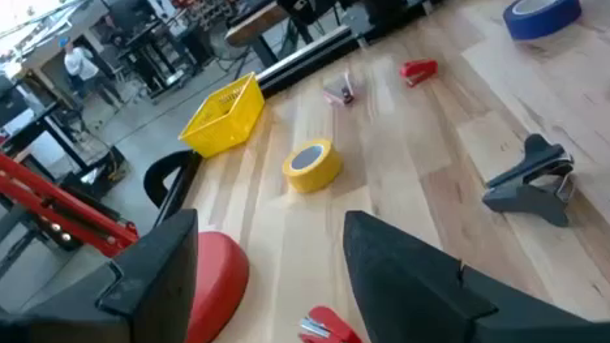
Input: Need to align with the blue tape roll at x=545, y=11: what's my horizontal and vertical correction? I need it in cm.
Output: 28.1 cm to the right, 5.4 cm up
Input: How far must I translate sideways so my jaws align with the dark staple remover? I need it in cm.
Output: 16.2 cm to the right
Input: how much further does the gripper need to advance to be level with the dark staple remover
I need it in cm.
Output: around 13.4 cm
Input: Does the end effector need a leftward or rightward shift to align with the yellow tape roll at x=313, y=162?
Output: right
Input: In the approach direction, what's the distance between the fingertips and the yellow tape roll at x=313, y=162? I need it in cm.
Output: around 31.8 cm
